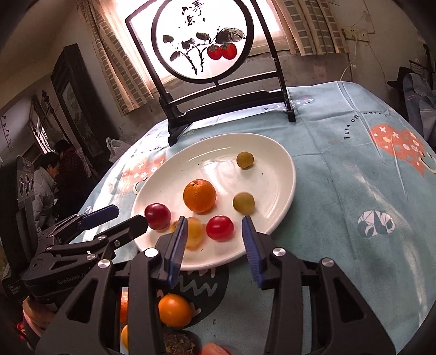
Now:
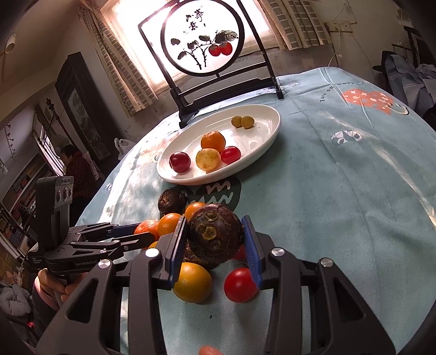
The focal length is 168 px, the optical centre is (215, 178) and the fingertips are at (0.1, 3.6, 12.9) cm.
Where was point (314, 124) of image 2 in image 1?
[338, 185]
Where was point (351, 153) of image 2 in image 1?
[377, 255]
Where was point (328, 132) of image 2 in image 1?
[355, 206]
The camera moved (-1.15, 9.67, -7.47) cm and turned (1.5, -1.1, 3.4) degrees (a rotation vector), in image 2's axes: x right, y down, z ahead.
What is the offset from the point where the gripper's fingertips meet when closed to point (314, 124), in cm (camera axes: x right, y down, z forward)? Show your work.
Match in image 1: (338, 185)
Lens distortion: too large to triangulate
Depth by eye ≈ 24.3 cm
Right of the camera ≈ 16.9 cm
Down from the camera ≈ -9.3 cm
Offset = (right, down, depth) - fingertips = (16.9, -9.3, 24.3) - (0.1, 3.6, 12.9) = (16.8, -12.9, 11.4) cm
Would the fingertips close on that exact spot? no
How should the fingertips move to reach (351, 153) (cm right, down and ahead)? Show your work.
Match in image 1: (377, 255)
Lens distortion: too large to triangulate
Depth by eye ≈ 16.1 cm
Right of the camera ≈ 17.3 cm
Down from the camera ≈ -3.2 cm
Offset = (right, down, depth) - fingertips = (17.3, -3.2, 16.1) - (0.1, 3.6, 12.9) = (17.2, -6.8, 3.2) cm
Would the fingertips close on that exact spot? no
